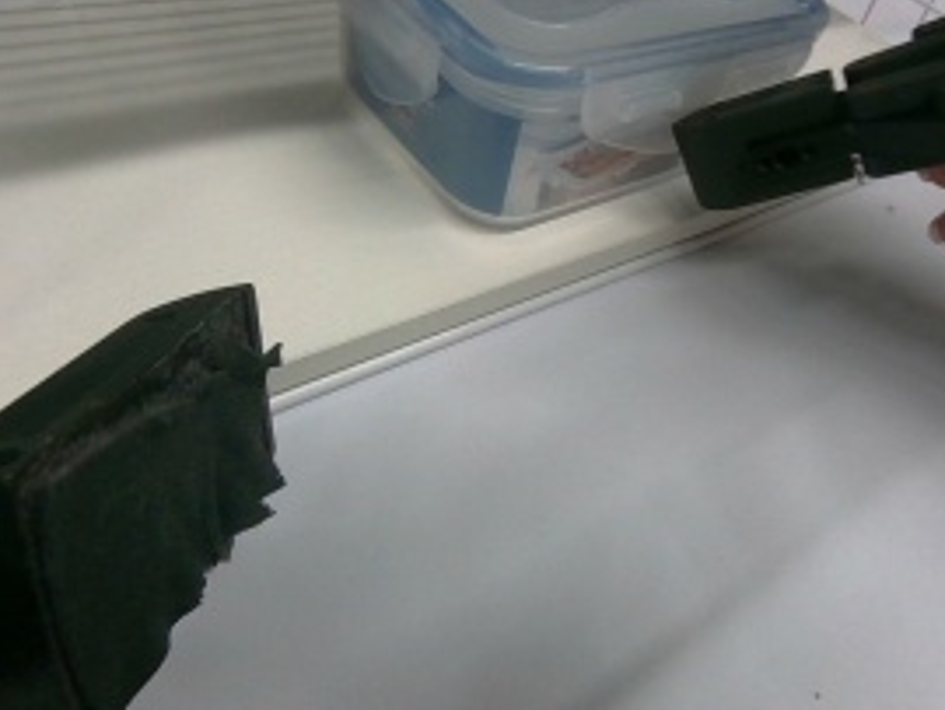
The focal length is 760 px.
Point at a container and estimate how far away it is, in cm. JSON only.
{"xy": [565, 36], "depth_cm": 17.0}
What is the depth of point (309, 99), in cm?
21.5
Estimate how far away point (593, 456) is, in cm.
17.0
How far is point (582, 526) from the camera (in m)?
0.157
